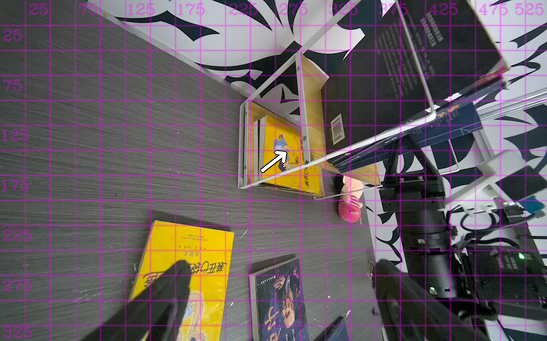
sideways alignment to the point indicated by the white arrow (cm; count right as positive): 1.5
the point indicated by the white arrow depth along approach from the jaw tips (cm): 36.5
